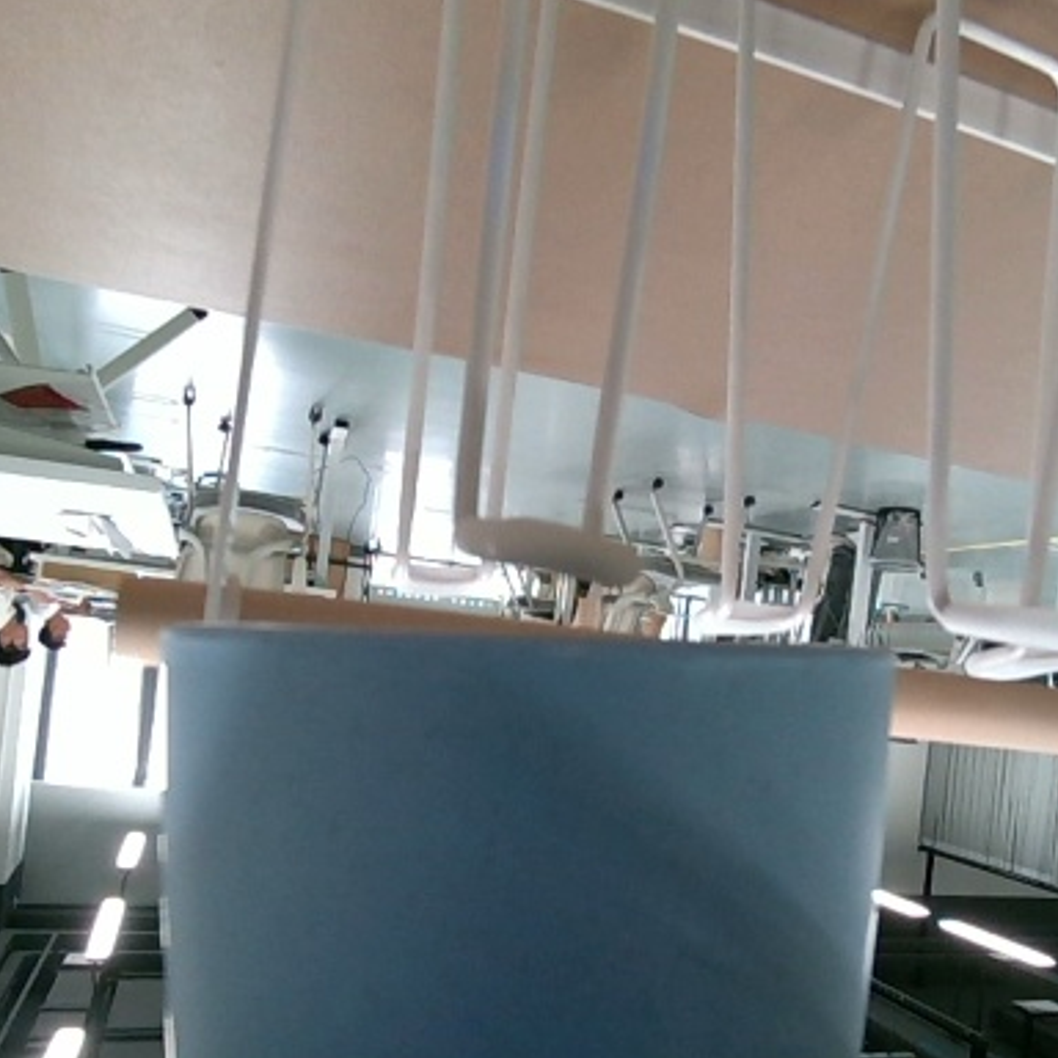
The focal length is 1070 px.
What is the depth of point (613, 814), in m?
0.086
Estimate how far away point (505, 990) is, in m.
0.087
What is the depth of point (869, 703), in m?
0.098
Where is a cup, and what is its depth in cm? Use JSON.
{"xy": [524, 951], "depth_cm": 8.7}
